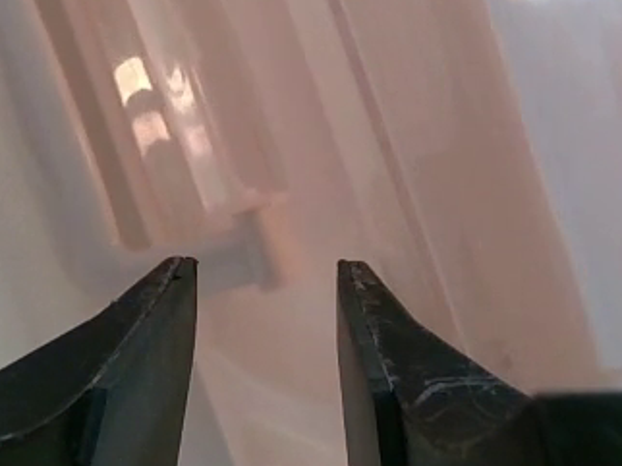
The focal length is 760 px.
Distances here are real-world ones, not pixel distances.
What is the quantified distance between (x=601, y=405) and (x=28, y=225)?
280mm

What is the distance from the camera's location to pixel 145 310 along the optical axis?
11.1 centimetres

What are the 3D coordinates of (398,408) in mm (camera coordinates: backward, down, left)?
(-78, 18, -9)

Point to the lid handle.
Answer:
(20,64)

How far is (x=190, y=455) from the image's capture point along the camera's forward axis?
0.342m

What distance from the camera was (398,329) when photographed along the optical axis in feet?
0.343

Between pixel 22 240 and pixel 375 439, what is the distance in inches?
9.04

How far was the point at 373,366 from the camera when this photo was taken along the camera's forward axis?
0.305 feet

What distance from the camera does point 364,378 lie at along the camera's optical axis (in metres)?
0.095

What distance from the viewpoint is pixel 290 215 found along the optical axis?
6.98 inches

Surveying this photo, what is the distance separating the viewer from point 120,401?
9.0cm

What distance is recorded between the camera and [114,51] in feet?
0.584

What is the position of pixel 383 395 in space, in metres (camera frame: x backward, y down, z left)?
(-0.083, 0.017, -0.008)
